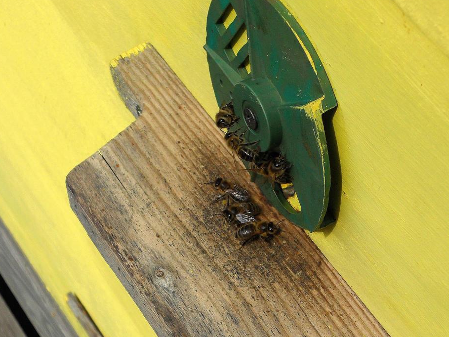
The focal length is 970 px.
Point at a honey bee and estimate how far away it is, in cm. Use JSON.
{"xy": [257, 231], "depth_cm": 29.4}
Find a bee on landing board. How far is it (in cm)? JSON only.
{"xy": [240, 212], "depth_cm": 29.3}
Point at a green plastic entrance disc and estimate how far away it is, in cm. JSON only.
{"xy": [273, 93], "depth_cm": 26.9}
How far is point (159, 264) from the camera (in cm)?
29.3
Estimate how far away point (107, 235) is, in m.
0.301
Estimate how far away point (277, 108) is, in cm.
26.8
